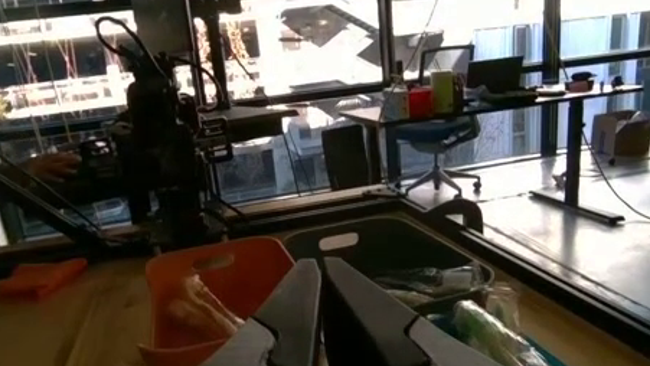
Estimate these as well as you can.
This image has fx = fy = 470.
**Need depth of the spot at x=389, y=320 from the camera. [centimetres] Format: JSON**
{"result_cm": 7.3}

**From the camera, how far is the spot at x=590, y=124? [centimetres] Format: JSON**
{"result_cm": 457.6}

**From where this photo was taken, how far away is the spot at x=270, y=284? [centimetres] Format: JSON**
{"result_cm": 51.3}

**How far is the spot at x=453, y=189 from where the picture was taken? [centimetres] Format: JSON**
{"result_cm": 377.4}

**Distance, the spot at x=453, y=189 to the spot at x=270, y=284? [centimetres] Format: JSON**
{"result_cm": 342.8}

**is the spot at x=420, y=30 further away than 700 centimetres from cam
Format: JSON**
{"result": false}

